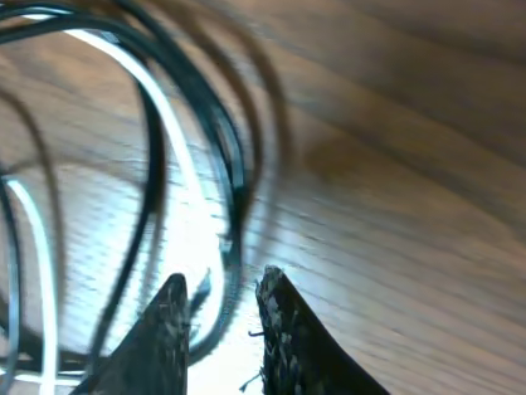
### What vertical correction in the tool frame aligns the tool tip with the wood grain? (in centimeters)
up: 5.1 centimetres

### How far is the wood grain from me, looking through this camera? (in centimeters)
11.2 centimetres

### How much lateral travel brings the tool tip in line with the wood grain? (in centimeters)
right: 5.3 centimetres

